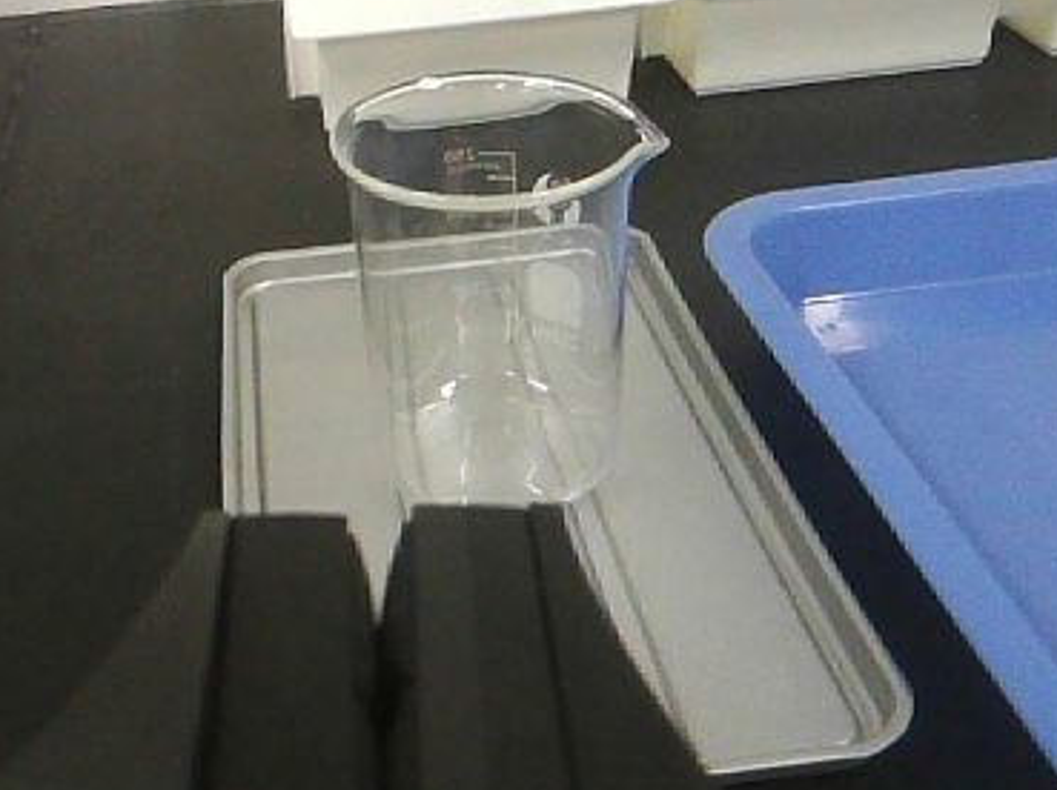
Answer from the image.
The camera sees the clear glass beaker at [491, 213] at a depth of 31.6 cm.
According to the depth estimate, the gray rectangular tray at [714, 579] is 34.2 cm from the camera.
